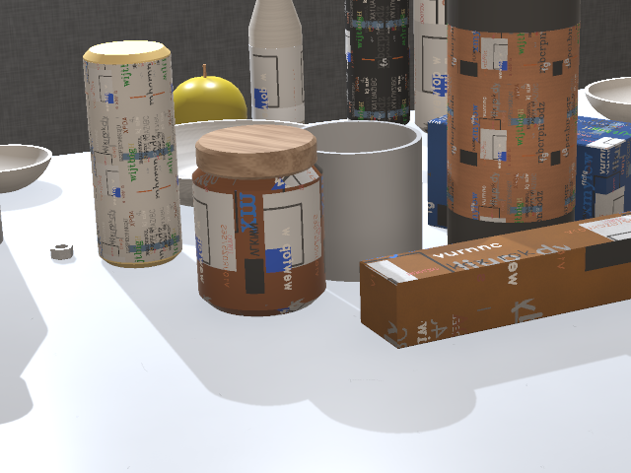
Does the nut at x=61, y=251 or the jar at x=259, y=220 sit farther from the camera? Answer in a sentence.

The nut sits farther back.

Does the can at x=133, y=153 or the spot at pixel x=146, y=412 sit farther from the camera? Answer in a sentence.

The can at x=133, y=153 sits farther back.

Does the spot at pixel x=314, y=229 or the spot at pixel x=408, y=115 sit farther from the camera? Answer in a sentence.

The spot at pixel x=408, y=115 sits farther back.

Does the mug at x=369, y=192 or the spot at pixel x=587, y=109 sit farther from the camera? Answer in a sentence.

The spot at pixel x=587, y=109 sits farther back.

